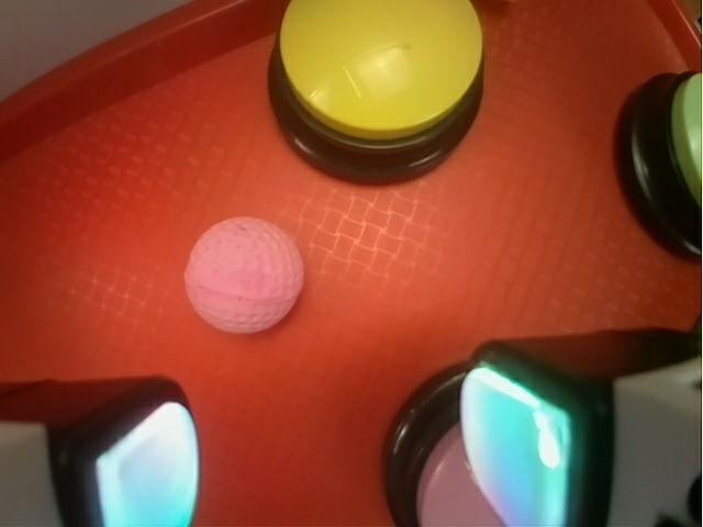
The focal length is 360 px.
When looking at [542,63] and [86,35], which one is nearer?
[86,35]

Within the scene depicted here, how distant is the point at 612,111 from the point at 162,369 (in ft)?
0.74

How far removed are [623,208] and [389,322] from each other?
0.372 ft

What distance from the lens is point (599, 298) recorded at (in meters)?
0.15

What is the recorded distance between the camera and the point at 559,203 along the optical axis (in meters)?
0.15

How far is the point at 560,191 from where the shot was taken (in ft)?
0.49

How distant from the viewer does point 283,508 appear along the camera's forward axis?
0.14 metres

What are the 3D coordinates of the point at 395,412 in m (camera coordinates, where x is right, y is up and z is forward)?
(0.025, -0.058, 0.144)

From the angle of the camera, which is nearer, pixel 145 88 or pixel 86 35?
pixel 86 35

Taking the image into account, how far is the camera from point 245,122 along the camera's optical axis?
15.2cm

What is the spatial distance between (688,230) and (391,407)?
0.14 meters

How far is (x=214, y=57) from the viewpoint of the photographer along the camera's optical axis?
0.503 ft

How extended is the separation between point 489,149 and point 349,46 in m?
0.07

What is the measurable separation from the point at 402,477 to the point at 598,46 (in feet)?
0.67

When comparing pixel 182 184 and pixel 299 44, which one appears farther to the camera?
pixel 182 184

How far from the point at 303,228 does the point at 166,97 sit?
0.08 m

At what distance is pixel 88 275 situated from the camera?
14.9cm

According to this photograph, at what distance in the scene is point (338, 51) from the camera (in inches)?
4.66

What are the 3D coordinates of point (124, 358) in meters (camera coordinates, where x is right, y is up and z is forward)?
(-0.087, -0.037, 0.147)

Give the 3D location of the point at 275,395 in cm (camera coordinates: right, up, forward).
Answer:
(-2.4, -5.1, 14.5)

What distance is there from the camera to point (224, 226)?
4.68 inches
